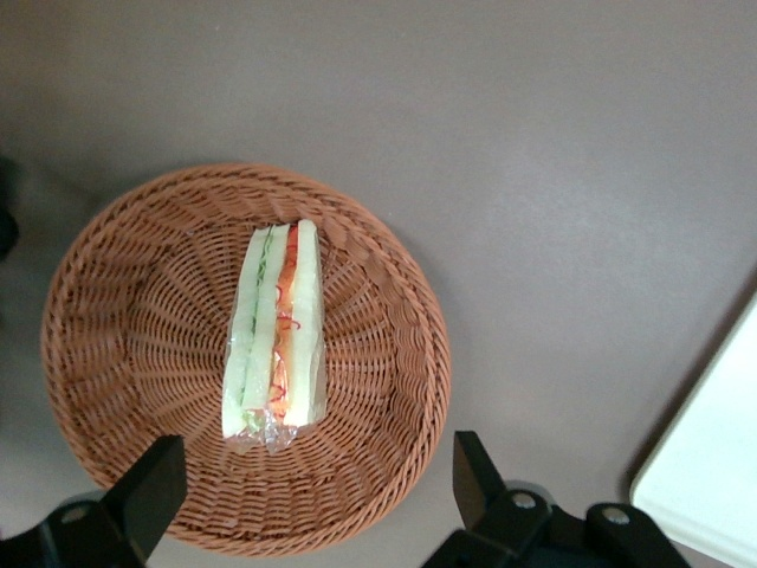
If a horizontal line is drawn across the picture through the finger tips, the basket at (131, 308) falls above it.
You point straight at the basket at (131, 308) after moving 182 mm left and 6 mm up.
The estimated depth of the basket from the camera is 356 mm.
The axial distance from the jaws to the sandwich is 109 mm.
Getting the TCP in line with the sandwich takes 50 mm left and 7 mm up.
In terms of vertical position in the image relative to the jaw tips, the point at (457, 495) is further down.
